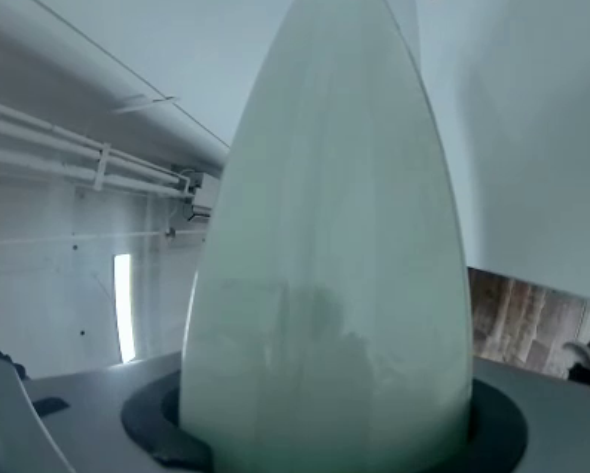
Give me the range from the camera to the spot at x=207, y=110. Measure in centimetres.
152.9cm.

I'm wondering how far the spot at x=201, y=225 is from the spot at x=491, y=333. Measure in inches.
159.2in.

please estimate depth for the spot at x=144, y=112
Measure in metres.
1.554m.

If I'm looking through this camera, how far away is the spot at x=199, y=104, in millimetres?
1430mm.

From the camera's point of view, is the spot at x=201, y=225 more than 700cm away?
No.

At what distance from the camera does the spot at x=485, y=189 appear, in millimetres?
186mm.

